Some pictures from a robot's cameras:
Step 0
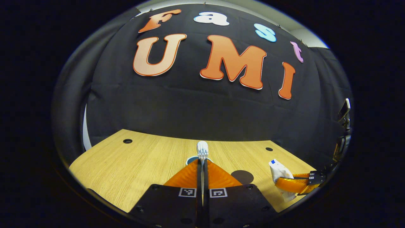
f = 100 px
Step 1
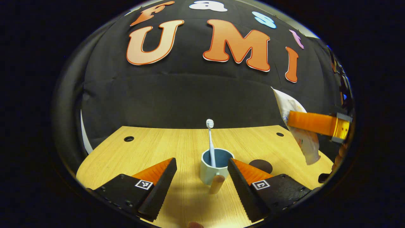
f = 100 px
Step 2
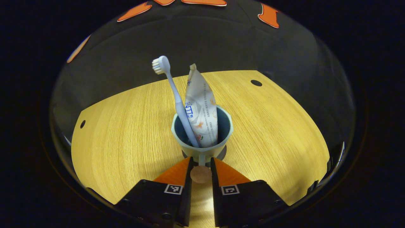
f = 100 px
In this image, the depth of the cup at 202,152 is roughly 4.7 inches.
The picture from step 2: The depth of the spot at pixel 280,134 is 8.9 inches.
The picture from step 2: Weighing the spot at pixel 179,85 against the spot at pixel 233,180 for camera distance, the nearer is the spot at pixel 233,180.
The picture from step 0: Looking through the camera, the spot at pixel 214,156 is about 18.5 inches away.
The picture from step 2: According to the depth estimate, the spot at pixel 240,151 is 8.0 inches from the camera.
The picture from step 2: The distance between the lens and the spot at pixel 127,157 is 7.6 inches.
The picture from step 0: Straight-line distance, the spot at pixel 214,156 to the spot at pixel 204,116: 10.9 inches.
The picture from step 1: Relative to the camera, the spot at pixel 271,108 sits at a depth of 24.6 inches.
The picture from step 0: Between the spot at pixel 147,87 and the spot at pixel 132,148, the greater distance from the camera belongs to the spot at pixel 147,87.
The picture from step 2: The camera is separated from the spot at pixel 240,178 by 3.1 inches.
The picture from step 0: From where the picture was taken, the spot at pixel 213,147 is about 22.5 inches away.
